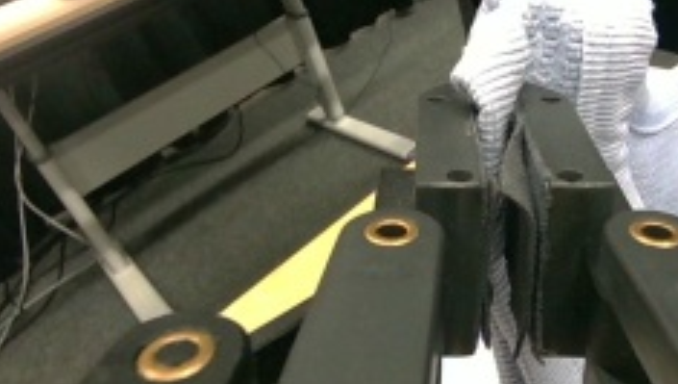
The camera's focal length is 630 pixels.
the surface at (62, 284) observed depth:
1.8 m
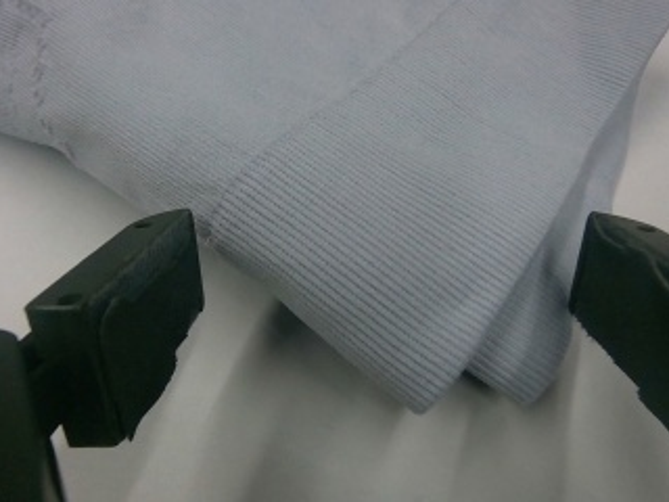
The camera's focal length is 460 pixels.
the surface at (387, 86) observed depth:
0.1 m
